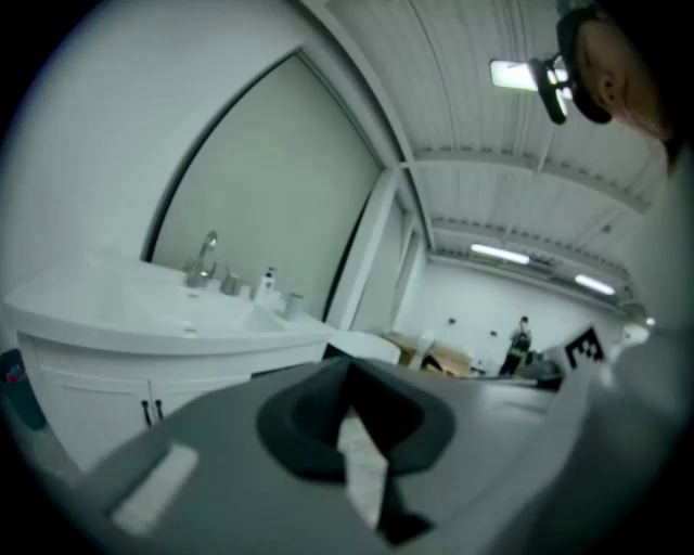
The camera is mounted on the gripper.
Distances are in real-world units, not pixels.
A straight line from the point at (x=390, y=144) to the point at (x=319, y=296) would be 1.83 metres long.
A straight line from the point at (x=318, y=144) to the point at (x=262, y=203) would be 0.66 metres long.
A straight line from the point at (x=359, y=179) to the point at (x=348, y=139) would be 0.41 metres long.
